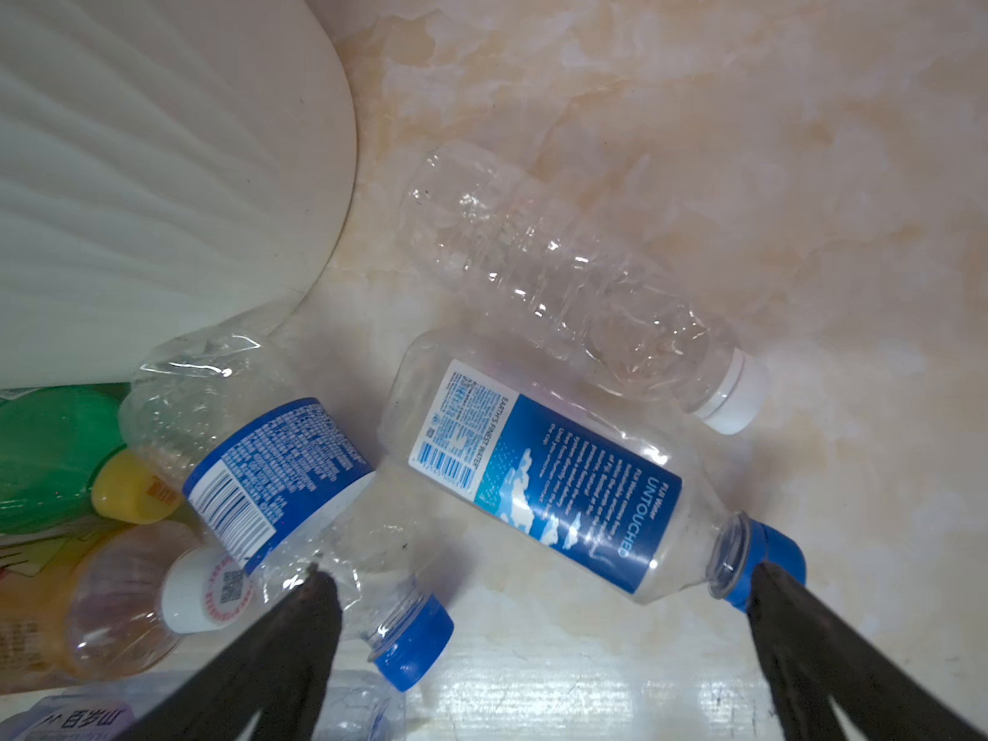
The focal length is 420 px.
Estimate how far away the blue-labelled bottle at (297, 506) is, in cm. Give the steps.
Actual size ≈ 16.2 cm
Edges: (158, 347), (433, 661)
Apparent size = √((433 - 158)² + (661 - 347)²) = 417 px
Depth = focal length · actual size / apparent size = 420 · 16.2 / 417 = 16.3 cm
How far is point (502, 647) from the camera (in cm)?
19.5
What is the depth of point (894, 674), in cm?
6.2
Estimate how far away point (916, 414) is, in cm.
18.2
